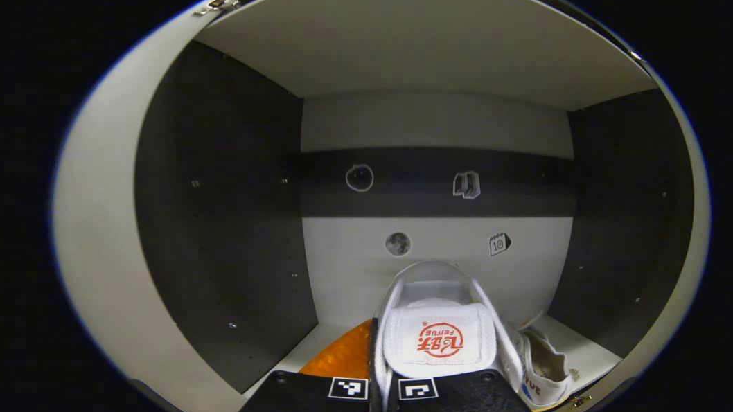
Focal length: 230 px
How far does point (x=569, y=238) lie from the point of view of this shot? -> 27.2 centimeters
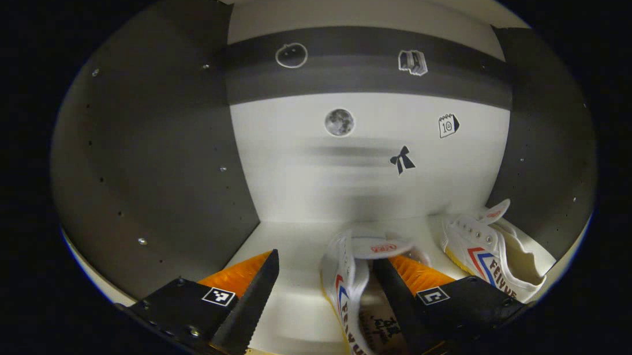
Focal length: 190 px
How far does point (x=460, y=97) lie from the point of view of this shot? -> 18.0 centimeters
